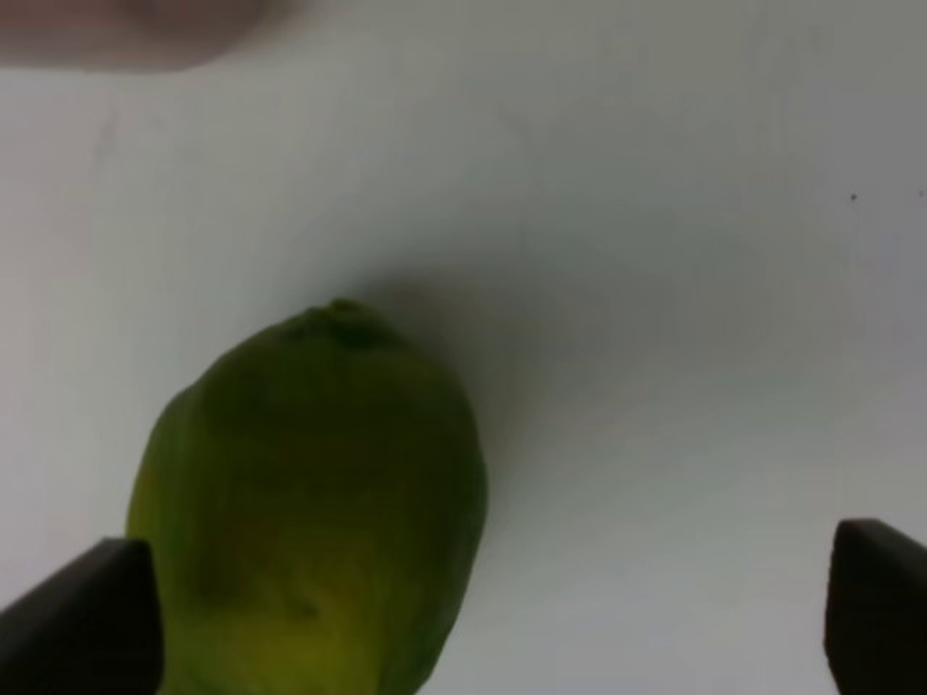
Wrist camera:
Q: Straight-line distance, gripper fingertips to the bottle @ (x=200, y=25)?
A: 0.124 m
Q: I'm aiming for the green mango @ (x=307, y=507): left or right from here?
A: left
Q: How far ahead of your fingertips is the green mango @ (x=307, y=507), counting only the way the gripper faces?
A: 0.011 m
